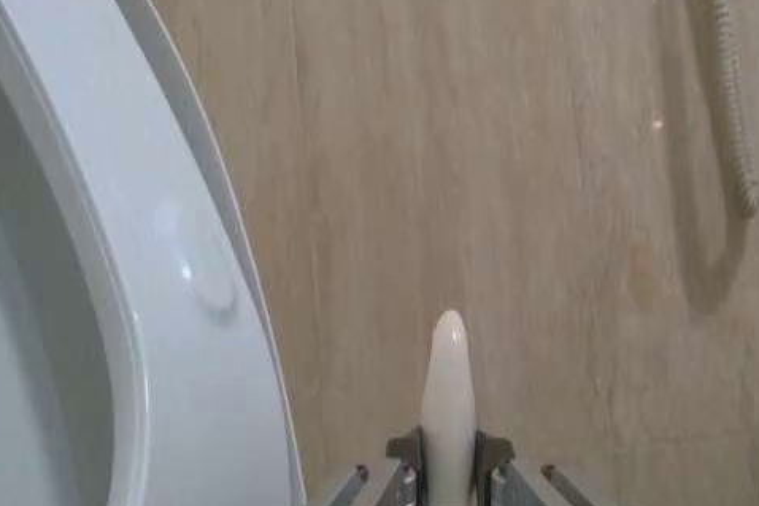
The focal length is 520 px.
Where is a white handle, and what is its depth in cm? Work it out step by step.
Location: (448, 371)
Endpoints: (421, 410), (475, 410)
Size in the image = 475 − 421 = 54 px
Physical size ≈ 2.2 cm
Depth = focal length × physical size / size in the image = 520 × 2.2 / 54 = 21.2 cm
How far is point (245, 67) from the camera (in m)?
0.633
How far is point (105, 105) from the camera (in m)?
0.219
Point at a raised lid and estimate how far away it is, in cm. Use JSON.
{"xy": [13, 306], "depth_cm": 18.8}
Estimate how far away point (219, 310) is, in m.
0.233
